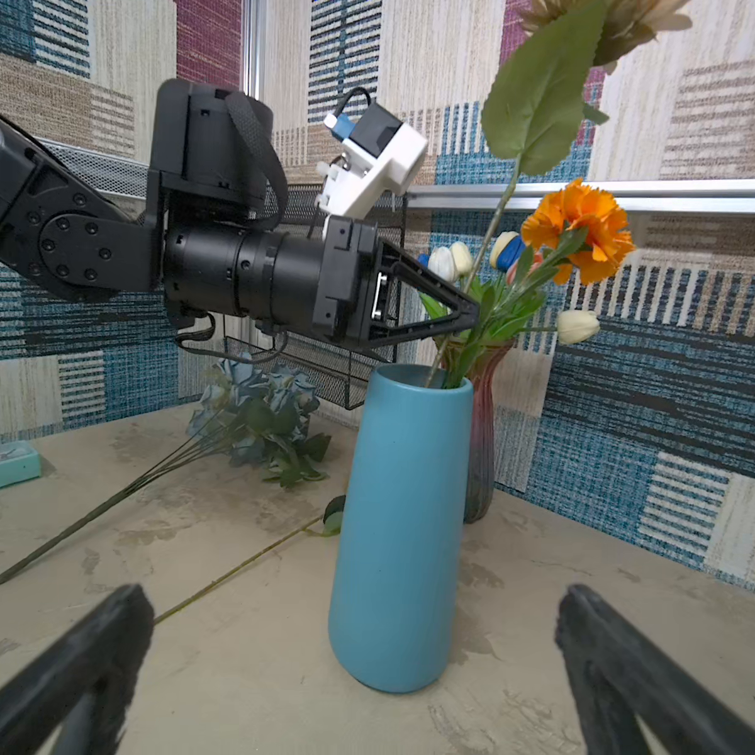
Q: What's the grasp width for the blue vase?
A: Somewhere near 8.2 centimeters.
